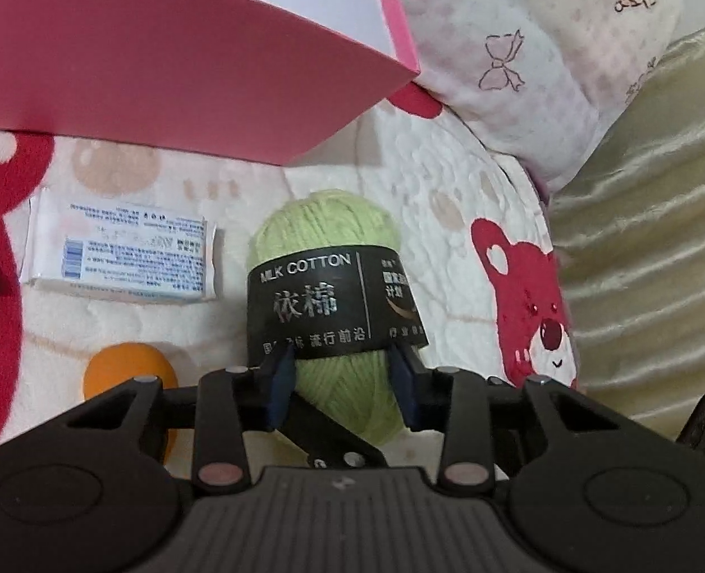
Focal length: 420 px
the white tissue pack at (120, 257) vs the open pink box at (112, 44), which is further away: The white tissue pack.
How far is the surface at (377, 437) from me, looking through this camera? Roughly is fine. 15 centimeters.
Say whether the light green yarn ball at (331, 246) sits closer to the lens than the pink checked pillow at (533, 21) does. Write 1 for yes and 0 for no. 1
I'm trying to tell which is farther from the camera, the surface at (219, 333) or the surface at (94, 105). The surface at (219, 333).
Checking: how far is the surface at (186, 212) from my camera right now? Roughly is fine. 20 centimeters.
